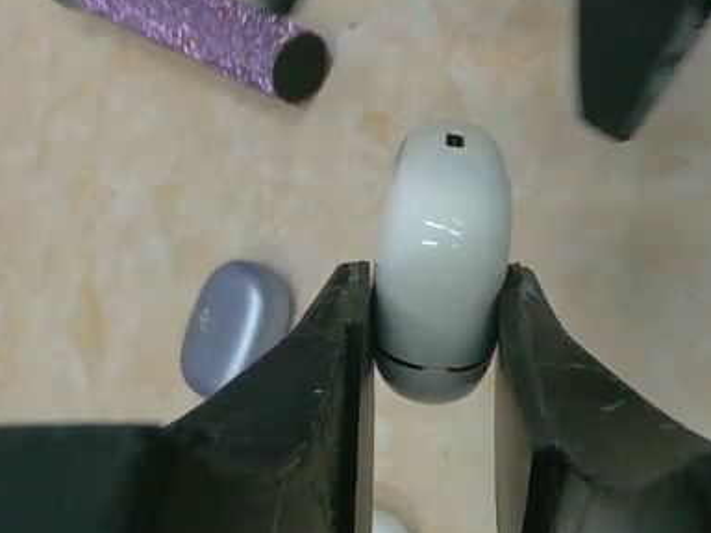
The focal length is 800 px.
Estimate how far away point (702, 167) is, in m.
0.28
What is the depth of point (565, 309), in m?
0.29
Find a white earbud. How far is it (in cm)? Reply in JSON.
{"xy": [441, 269], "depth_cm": 12.6}
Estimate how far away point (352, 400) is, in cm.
10.0
